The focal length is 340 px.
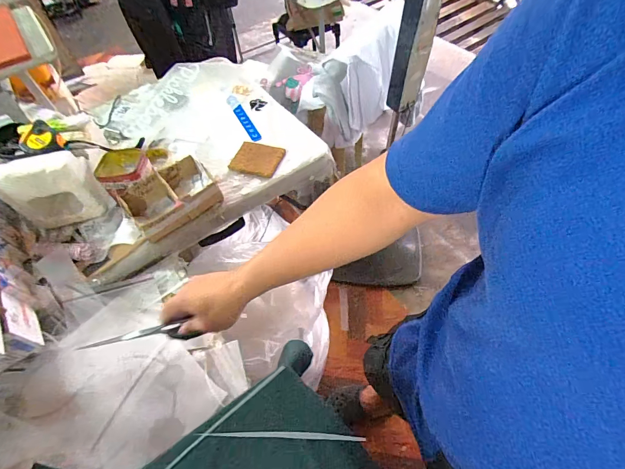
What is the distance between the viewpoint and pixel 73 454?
1.666 feet

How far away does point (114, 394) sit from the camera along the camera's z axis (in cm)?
54.7

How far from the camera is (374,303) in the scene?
4.403 feet

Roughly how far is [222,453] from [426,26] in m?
0.876

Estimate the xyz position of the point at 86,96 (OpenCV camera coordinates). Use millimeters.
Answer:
(-1506, -921, 2243)

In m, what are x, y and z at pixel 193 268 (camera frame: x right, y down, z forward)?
(-0.350, 0.100, 0.992)

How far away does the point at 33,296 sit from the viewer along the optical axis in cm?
59.9

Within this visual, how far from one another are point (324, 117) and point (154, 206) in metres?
0.636

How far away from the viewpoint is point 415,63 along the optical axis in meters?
0.815

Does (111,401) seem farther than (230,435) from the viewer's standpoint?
Yes

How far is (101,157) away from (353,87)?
739mm

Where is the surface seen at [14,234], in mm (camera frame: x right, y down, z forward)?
(-600, 0, 677)

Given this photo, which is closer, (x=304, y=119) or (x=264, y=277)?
(x=264, y=277)

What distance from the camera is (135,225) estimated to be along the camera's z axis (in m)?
0.650

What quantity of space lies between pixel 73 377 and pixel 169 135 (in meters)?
0.591

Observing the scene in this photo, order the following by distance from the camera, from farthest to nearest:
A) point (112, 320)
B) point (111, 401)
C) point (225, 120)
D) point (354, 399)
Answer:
point (354, 399) > point (225, 120) > point (112, 320) > point (111, 401)

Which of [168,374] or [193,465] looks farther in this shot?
[168,374]

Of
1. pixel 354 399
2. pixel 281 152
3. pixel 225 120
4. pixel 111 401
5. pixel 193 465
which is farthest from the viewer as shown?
pixel 354 399

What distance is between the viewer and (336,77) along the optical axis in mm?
1005

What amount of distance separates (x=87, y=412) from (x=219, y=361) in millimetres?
213

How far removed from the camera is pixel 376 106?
3.770 ft

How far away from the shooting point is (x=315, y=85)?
3.285 ft

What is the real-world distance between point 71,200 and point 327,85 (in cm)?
73.4
